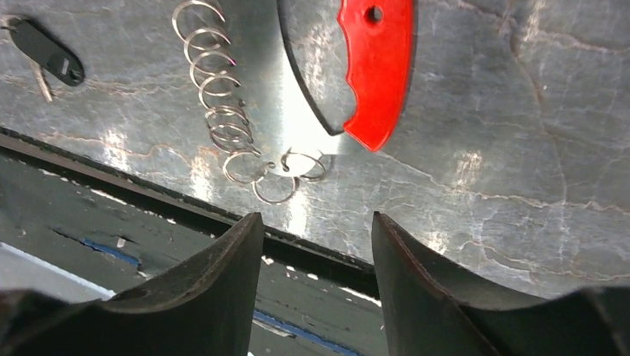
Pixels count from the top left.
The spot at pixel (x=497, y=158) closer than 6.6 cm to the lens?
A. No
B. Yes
A. No
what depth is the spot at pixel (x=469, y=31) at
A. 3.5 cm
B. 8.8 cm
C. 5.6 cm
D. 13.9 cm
D. 13.9 cm
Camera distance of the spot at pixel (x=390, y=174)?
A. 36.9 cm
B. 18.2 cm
B. 18.2 cm
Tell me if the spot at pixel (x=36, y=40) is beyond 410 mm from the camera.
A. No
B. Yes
A. No
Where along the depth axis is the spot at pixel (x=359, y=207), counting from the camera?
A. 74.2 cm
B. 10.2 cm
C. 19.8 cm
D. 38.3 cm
C. 19.8 cm
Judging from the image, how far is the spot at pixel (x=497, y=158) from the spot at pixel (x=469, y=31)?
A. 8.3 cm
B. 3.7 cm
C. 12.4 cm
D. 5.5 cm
D. 5.5 cm
